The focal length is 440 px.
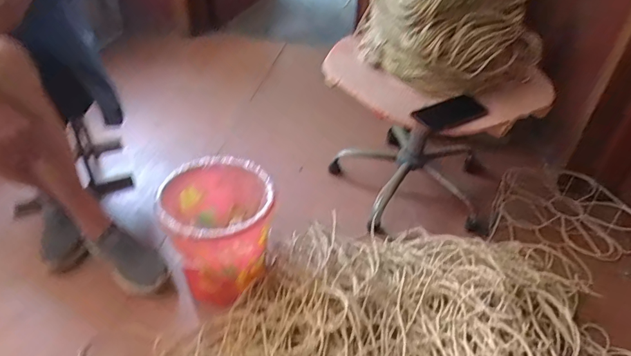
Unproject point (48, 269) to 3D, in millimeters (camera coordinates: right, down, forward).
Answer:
(-628, 214, 1042)

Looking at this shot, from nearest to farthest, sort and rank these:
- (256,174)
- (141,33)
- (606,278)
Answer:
(256,174) < (606,278) < (141,33)

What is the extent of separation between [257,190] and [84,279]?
0.466 m

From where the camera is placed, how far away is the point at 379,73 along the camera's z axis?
1.013 meters

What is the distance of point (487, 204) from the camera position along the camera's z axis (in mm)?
1456

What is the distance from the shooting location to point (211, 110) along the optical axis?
2.237 meters

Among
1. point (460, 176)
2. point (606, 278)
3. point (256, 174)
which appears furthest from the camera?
point (460, 176)

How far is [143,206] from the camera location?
121.8cm

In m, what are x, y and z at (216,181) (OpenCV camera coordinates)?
(-0.233, 0.008, 1.039)

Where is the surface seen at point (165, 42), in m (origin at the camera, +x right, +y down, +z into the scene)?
(-0.699, -0.630, 2.060)

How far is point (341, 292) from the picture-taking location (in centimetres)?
91.1

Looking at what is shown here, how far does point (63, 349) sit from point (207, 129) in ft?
4.852

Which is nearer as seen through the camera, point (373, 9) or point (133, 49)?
point (373, 9)

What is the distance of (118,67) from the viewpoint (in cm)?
208.3

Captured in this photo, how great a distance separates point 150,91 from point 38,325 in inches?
55.62

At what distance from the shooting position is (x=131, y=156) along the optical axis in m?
1.420

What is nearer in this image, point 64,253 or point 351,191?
point 64,253

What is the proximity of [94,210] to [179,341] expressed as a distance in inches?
13.74

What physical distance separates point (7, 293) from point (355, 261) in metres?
0.795

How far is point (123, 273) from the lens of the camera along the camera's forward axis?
41.00 inches

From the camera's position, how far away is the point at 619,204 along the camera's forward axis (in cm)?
115.5

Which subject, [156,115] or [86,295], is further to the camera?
[156,115]

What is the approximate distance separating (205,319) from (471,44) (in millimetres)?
799
